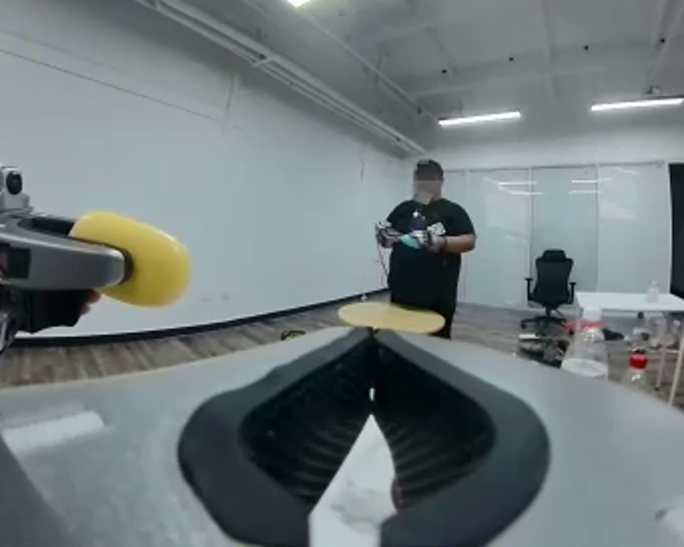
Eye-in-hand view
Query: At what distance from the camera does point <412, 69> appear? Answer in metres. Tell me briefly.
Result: About 3.79 m from the camera.
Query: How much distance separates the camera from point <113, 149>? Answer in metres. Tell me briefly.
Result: 2.07 m, roughly.
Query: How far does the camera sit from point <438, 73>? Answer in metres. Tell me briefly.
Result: It's roughly 3.82 m from the lens.
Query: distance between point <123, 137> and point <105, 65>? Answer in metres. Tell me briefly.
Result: Looks like 0.64 m.
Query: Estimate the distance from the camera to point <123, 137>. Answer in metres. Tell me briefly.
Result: Estimated at 2.10 m.
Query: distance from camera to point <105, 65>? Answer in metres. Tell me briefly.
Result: The depth is 1.78 m.
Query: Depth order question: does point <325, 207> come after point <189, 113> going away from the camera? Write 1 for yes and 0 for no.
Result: 1
